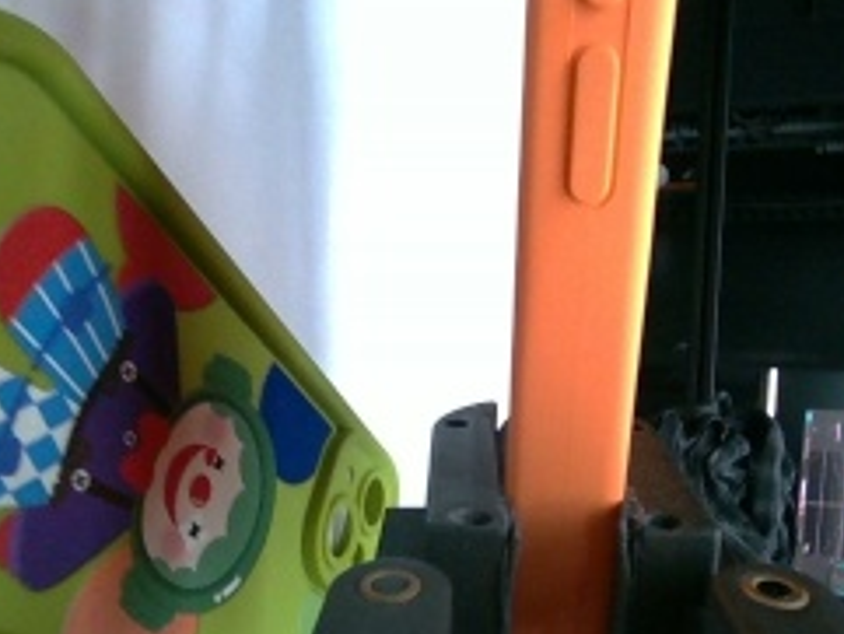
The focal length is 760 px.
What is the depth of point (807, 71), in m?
1.073
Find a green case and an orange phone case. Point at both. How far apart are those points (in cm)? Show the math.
Green case: pixel (57, 474), depth ≈ 10.3 cm
Orange phone case: pixel (600, 40), depth ≈ 6.7 cm
Gap across the image ≈ 7.9 cm
Depth gap = 10.3 - 6.7 = 3.6 cm
Total distance = sqrt(gap across the image^2 + depth gap^2) = sqrt(7.9^2 + 3.6^2) = 8.7 cm
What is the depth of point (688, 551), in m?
0.075
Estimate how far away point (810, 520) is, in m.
1.457
